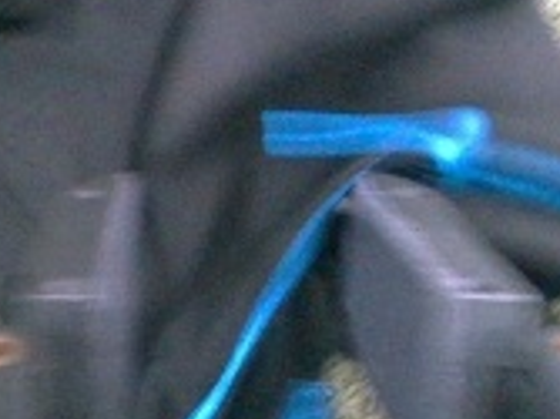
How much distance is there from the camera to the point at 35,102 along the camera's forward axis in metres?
0.21

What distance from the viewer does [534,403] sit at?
69 mm

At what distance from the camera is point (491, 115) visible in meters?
0.21

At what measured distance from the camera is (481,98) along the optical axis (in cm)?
21.2

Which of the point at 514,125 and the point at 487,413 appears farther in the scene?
the point at 514,125

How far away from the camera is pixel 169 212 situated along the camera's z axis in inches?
7.62

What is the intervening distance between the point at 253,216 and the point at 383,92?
0.180 ft

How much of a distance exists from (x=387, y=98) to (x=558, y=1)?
0.07 metres

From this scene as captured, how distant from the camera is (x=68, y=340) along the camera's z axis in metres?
0.07

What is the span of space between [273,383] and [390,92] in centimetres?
9.1

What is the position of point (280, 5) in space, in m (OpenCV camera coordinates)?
(-0.001, -0.062, 0.220)

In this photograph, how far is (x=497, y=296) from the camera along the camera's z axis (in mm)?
75

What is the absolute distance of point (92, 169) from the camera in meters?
0.20

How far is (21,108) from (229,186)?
0.07 metres

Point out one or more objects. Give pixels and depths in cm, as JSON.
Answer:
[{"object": "cloth", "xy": [219, 8], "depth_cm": 22.0}]

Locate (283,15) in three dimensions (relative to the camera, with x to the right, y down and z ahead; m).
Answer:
(0.000, -0.058, 0.219)
